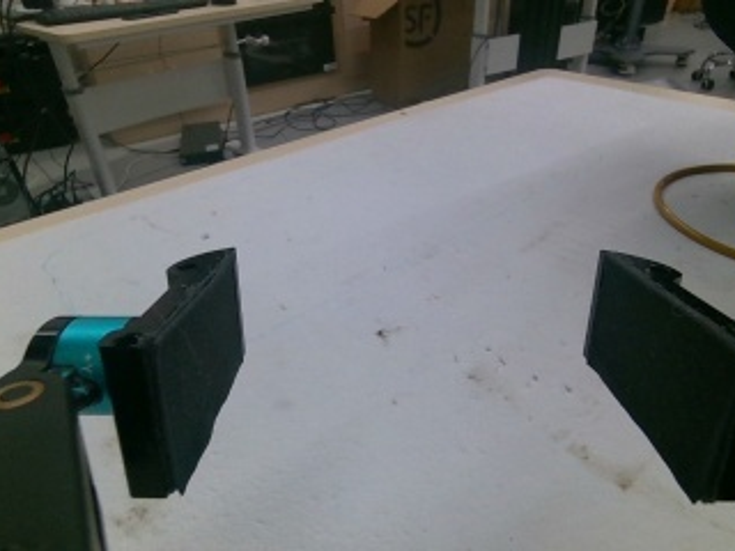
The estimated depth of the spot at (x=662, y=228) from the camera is 323 millimetres.
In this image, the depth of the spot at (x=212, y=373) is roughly 89 millimetres.
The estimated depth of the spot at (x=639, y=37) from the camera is 3447 millimetres.
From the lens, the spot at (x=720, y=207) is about 344 millimetres away.
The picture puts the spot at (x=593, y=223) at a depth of 330 millimetres.
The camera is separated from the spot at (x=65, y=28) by 1195 millimetres.
